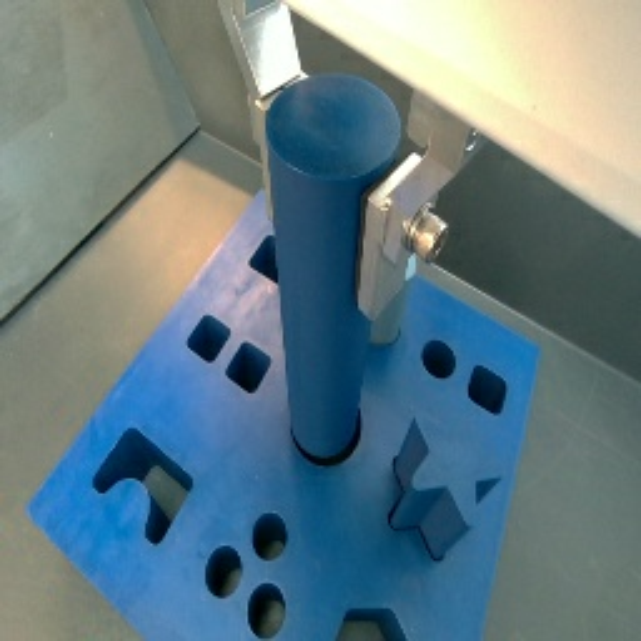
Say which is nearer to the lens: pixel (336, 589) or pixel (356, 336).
Pixel (356, 336).
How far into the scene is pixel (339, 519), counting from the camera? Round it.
21 cm.
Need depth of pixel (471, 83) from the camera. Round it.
7 cm.
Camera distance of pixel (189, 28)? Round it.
39 cm.
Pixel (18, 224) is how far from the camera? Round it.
33 cm.
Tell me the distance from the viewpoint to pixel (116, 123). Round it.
38 cm.
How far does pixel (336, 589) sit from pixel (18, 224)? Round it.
34 cm.
